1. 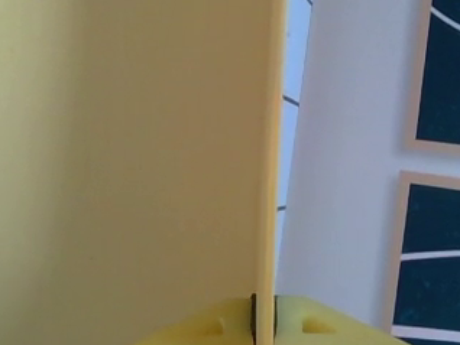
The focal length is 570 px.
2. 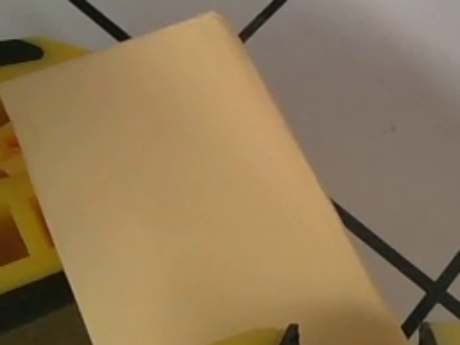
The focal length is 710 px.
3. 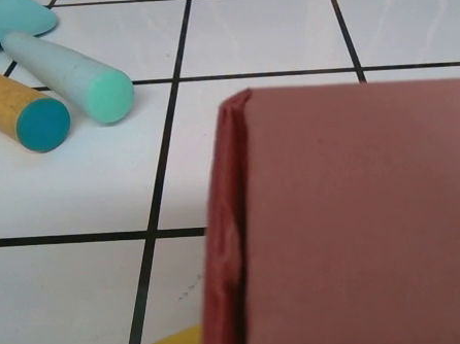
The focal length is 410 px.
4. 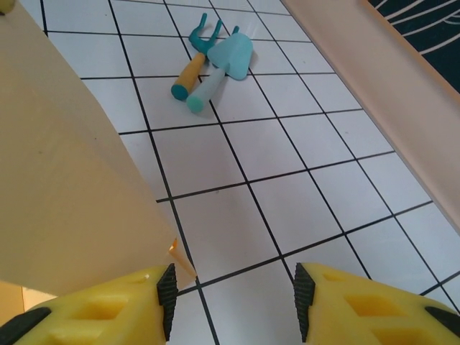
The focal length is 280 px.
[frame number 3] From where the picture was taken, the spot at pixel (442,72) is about 210mm away.
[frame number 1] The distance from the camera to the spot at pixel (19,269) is 128mm.
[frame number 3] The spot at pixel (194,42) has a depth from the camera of 251mm.
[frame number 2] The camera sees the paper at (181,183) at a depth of 114mm.
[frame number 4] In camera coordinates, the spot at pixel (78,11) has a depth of 446mm.
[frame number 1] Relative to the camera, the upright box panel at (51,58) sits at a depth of 118mm.
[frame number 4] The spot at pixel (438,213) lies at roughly 437mm from the camera.
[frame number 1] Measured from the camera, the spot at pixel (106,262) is 121mm away.
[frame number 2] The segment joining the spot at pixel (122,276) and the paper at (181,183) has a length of 16mm.
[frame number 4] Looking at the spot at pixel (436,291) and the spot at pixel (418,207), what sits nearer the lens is the spot at pixel (436,291).
